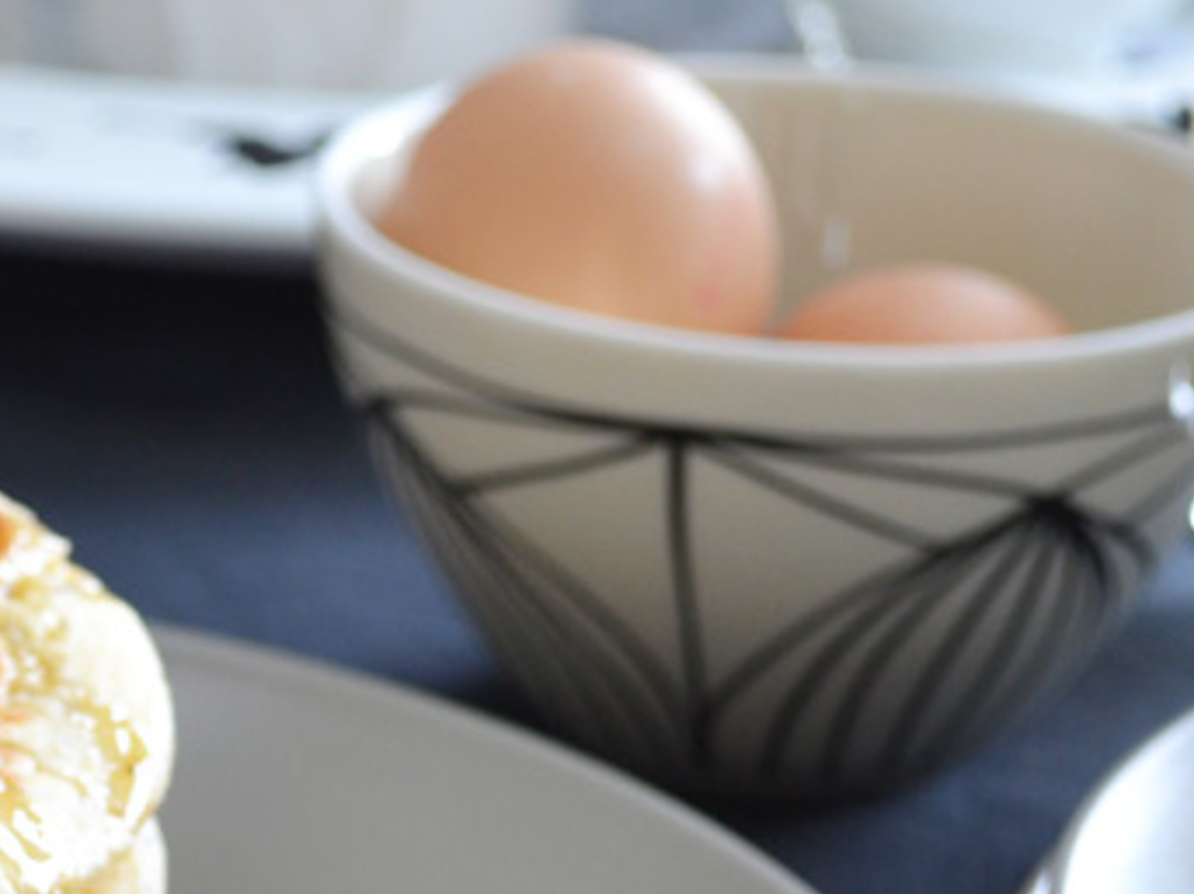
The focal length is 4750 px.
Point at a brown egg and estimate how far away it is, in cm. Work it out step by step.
Location: (597, 189)
Opposite edges: (415, 147), (774, 234)
Apparent size = √((774 - 415)² + (234 - 147)²) = 369 px
True size ≈ 4.7 cm
Depth = focal length · true size / apparent size = 4750 · 4.7 / 369 = 60.5 cm
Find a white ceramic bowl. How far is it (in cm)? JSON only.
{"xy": [823, 464], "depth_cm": 57.6}
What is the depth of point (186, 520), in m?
0.701
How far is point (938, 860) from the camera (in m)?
0.608
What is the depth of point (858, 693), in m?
0.601
